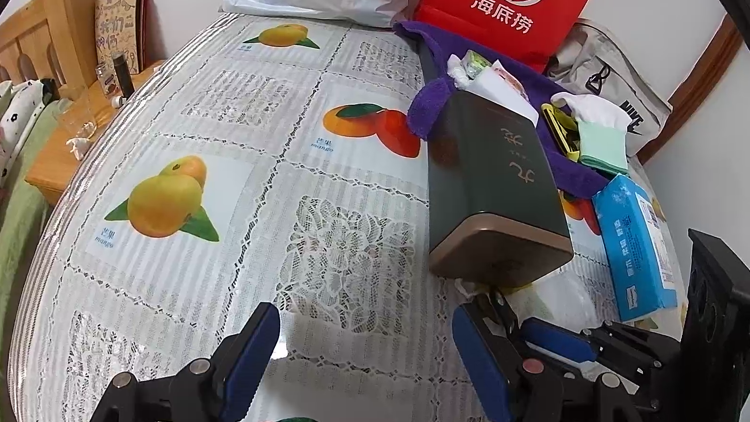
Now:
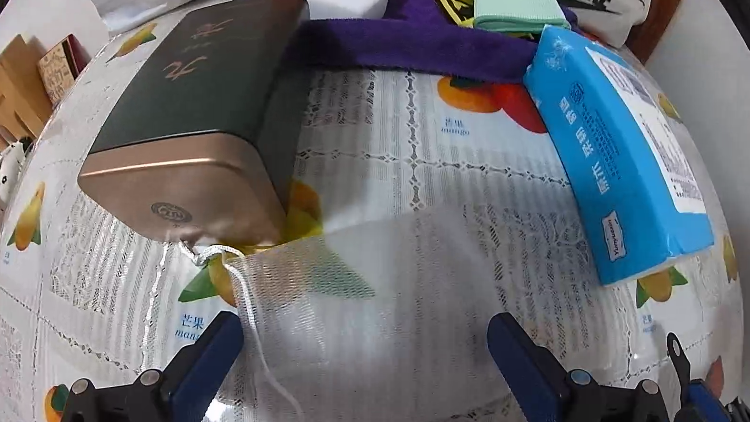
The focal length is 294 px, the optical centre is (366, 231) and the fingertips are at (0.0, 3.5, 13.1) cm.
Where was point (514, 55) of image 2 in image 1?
[597, 185]
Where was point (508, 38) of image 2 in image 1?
[598, 176]
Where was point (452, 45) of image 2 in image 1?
[575, 176]
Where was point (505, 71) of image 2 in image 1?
[588, 193]
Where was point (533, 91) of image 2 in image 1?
[597, 207]
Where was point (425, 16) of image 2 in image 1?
[541, 131]
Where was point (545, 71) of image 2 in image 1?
[610, 200]
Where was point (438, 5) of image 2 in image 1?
[548, 123]
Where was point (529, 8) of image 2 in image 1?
[611, 156]
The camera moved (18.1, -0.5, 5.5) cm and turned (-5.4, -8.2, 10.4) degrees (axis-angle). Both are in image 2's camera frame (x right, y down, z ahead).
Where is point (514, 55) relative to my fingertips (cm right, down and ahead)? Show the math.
Match in image 1: (597, 185)
Lens distortion: too large to triangulate
Depth ≈ 15.4 cm
Right of the camera ≈ 10.1 cm
Down from the camera ≈ -12.0 cm
From the fingertips = (right, down, depth) − fingertips = (10.1, -12.0, 15.4) − (0.0, 3.5, 13.1) = (10.1, -15.5, 2.3) cm
Between the fingers? no
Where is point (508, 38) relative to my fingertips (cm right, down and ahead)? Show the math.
Match in image 1: (598, 176)
Lens distortion: too large to triangulate
Depth ≈ 14.5 cm
Right of the camera ≈ 9.4 cm
Down from the camera ≈ -12.7 cm
From the fingertips = (right, down, depth) − fingertips = (9.4, -12.7, 14.5) − (0.0, 3.5, 13.1) = (9.4, -16.2, 1.4) cm
Between the fingers? no
